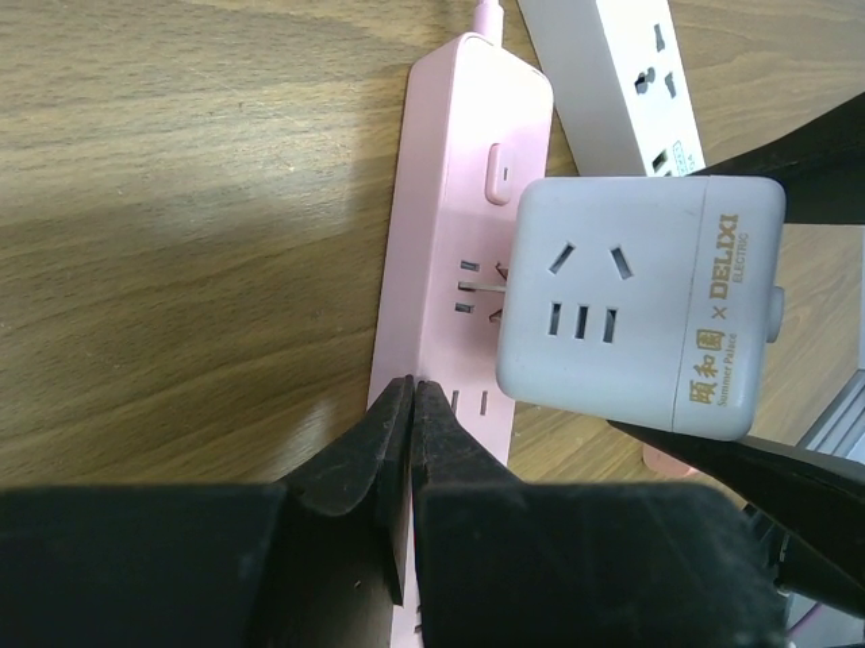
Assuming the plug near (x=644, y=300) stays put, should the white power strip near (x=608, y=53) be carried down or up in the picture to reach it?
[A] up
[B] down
[B]

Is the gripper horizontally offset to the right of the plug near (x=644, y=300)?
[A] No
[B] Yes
[A]

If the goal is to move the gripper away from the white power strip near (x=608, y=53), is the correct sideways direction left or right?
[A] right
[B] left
[B]

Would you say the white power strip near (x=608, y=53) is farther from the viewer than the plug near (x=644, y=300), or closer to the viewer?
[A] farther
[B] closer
[A]

